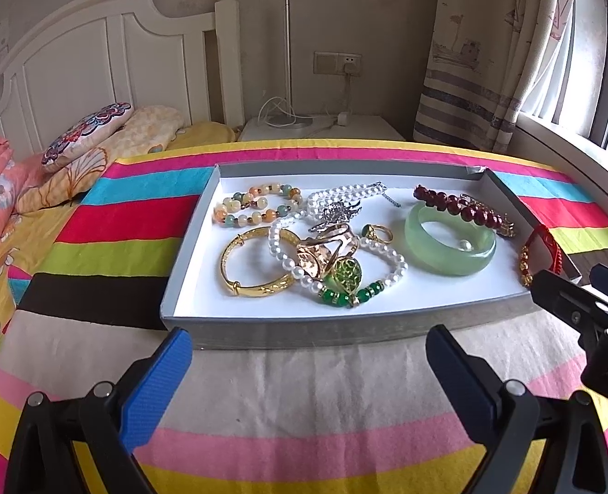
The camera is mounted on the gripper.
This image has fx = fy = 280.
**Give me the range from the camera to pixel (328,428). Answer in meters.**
0.117 m

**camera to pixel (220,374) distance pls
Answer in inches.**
5.4 in

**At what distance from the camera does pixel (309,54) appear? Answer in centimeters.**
85.7 cm

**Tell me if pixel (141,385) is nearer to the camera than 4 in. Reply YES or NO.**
YES

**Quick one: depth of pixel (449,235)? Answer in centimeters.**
22.1 cm

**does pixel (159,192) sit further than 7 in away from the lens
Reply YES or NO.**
YES

